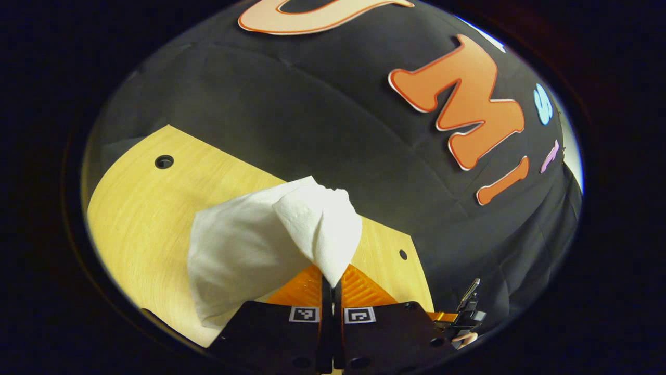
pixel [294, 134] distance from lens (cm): 36.7
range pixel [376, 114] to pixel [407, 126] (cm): 8.1
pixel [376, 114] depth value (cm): 32.4
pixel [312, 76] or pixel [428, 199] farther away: pixel [428, 199]
